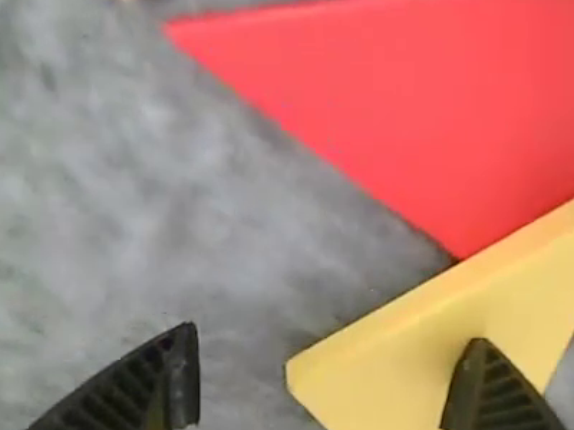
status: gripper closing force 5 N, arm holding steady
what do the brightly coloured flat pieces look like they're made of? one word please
plastic
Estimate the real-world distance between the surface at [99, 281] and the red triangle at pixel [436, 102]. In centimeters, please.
7.3
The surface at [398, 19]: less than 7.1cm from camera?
Nope
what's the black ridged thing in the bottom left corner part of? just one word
gripper
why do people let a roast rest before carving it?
resting helps the meat hold on to its juices so it stays moist when you cut it.
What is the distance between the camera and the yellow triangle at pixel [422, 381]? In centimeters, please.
13.3
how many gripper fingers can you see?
two gripper fingers
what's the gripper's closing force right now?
the closing force is 5 N.
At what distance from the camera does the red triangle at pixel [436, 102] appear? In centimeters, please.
12.0
